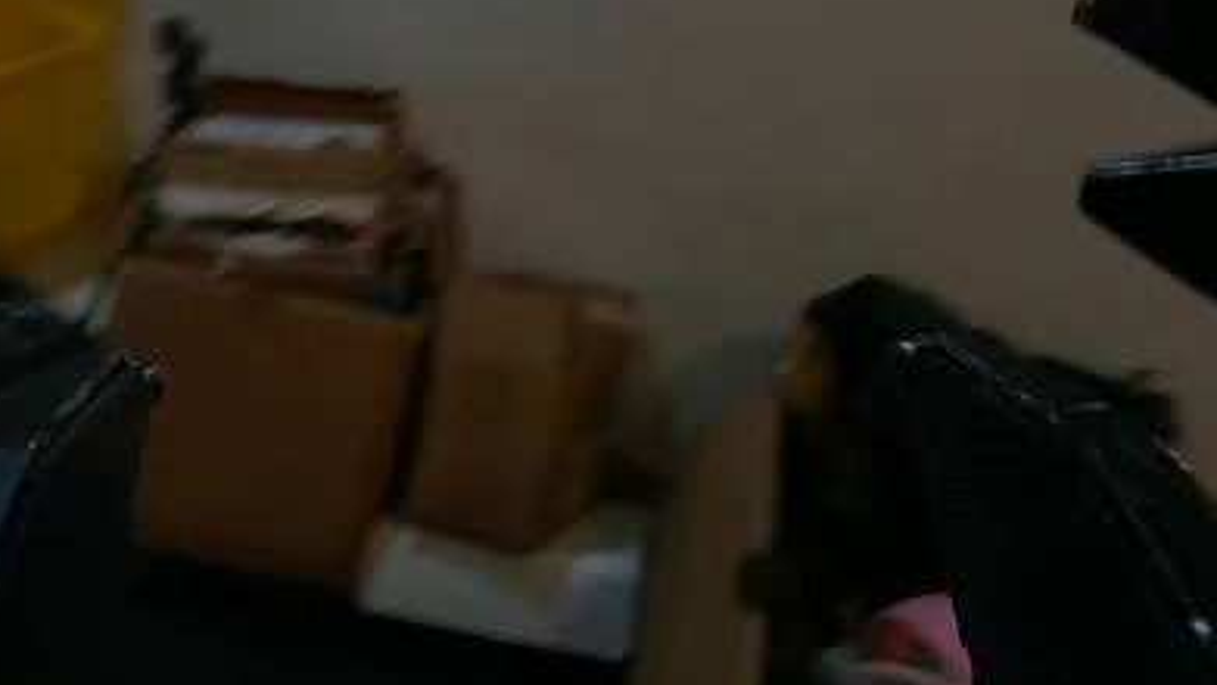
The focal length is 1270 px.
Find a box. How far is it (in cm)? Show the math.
Pixel: (530, 356)
Edge pixels: (497, 545), (544, 281)
Apparent size = sqrt((544 - 497)^2 + (545 - 281)^2) = 268 px
Real size ≈ 21.0 cm
Depth = focal length * real size / apparent size = 1270 * 21.0 / 268 = 99.5 cm
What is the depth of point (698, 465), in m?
0.926
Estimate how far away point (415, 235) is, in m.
1.057
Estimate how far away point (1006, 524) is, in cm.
9.2
